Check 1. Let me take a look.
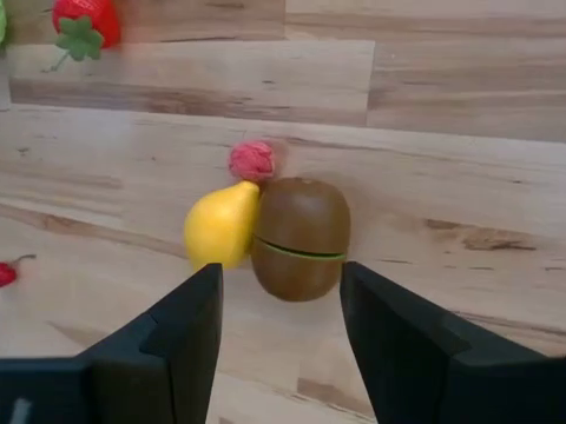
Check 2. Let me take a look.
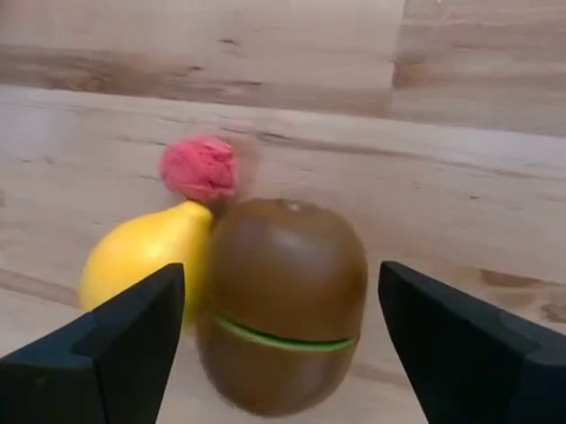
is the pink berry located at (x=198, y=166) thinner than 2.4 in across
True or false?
True
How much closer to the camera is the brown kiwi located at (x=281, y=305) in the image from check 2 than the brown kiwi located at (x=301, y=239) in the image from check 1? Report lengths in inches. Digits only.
3.4
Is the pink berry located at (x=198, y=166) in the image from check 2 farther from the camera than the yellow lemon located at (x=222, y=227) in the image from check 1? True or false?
False
